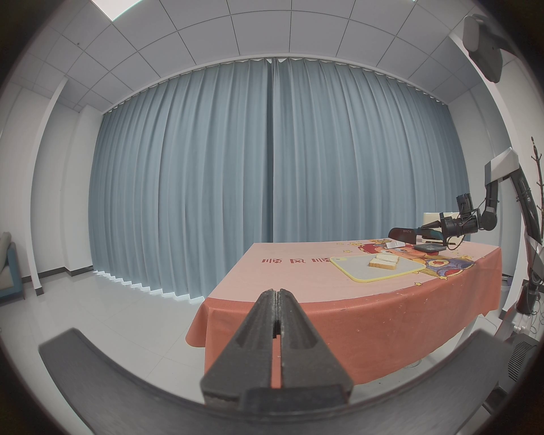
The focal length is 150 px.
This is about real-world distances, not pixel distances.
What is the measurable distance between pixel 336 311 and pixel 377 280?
16.8 centimetres

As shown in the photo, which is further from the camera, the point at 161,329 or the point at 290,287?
the point at 161,329

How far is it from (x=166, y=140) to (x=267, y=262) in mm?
1405

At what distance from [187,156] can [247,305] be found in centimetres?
122.0

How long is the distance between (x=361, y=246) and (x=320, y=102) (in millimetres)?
1162

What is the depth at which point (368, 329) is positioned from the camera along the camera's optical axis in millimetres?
187

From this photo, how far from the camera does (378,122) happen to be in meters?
0.972

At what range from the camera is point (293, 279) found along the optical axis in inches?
13.29

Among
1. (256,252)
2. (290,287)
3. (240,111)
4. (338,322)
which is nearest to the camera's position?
(338,322)

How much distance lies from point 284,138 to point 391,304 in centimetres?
117.3

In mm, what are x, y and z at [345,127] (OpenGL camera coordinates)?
(600, 720, -1011)

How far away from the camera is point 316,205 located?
1045mm

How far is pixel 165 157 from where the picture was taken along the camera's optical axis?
1.088m

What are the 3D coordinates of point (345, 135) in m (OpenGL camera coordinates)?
(0.595, 0.648, -1.021)

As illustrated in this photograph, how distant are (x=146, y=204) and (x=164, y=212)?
0.919ft

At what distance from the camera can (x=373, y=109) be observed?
0.971 meters

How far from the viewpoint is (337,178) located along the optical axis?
1030mm

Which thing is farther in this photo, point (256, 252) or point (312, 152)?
point (312, 152)

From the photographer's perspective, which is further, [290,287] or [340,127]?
[340,127]

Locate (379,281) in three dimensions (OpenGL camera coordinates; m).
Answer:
(0.250, -0.152, -0.275)

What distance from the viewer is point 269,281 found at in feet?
1.084

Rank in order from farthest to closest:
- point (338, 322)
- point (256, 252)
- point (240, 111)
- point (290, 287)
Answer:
point (240, 111) > point (256, 252) > point (290, 287) > point (338, 322)

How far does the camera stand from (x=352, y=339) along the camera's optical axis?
0.611 ft
